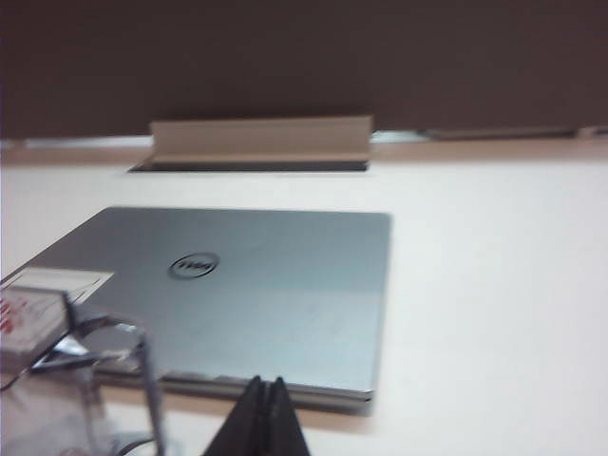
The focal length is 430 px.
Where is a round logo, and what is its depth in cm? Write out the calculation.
Location: (197, 265)
Edges: (171, 265), (217, 265)
Apparent size = 217 - 171 = 46 px
Physical size ≈ 4.0 cm
Depth = focal length × physical size / apparent size = 430 × 4.0 / 46 = 37.4 cm
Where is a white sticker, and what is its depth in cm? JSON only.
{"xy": [81, 284], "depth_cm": 35.4}
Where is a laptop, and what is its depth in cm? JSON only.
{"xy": [241, 294], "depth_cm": 32.6}
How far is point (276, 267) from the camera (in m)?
0.36
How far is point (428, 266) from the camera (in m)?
0.38
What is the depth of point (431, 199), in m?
0.50
